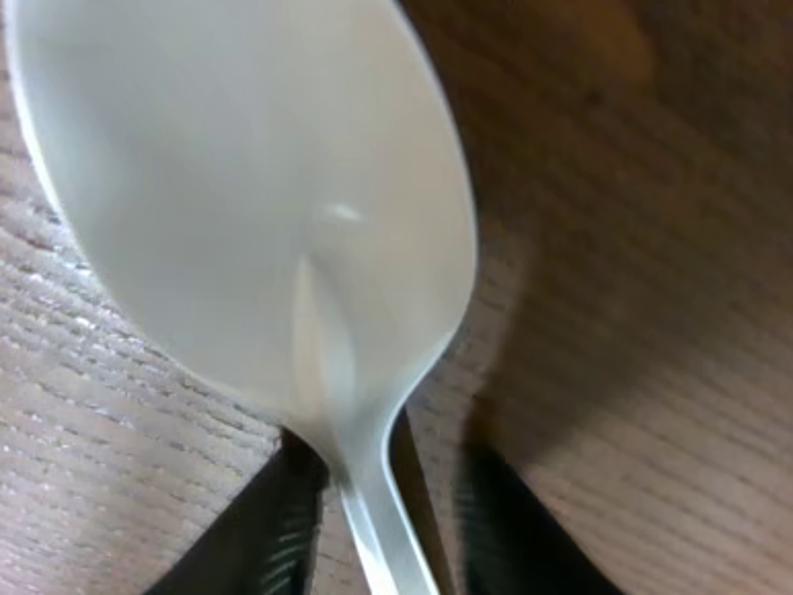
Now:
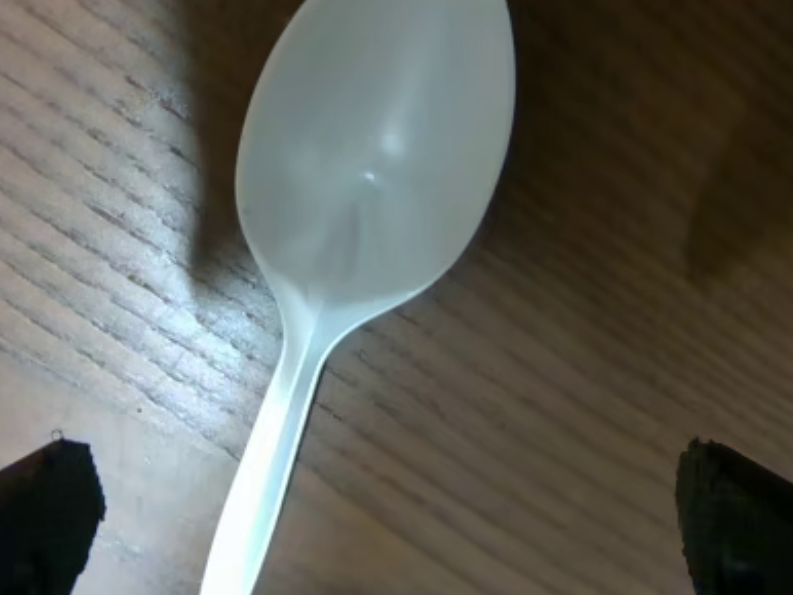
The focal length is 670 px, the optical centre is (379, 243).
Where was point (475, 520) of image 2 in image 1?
out of view
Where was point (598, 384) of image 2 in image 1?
out of view
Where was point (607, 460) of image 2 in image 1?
out of view
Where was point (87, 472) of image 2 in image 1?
on the gripper
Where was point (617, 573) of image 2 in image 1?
out of view
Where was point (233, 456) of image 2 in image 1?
out of view
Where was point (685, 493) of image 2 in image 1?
on the gripper
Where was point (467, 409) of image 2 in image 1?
out of view
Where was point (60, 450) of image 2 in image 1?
on the gripper
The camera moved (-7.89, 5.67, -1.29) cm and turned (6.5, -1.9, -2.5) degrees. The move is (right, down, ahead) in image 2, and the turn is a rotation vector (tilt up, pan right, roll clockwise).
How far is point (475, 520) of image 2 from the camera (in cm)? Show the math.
In image 1: out of view, so can't triangulate
Depth ~ 14.1 cm
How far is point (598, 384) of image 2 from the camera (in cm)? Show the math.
In image 1: out of view, so can't triangulate
Depth ~ 12.5 cm
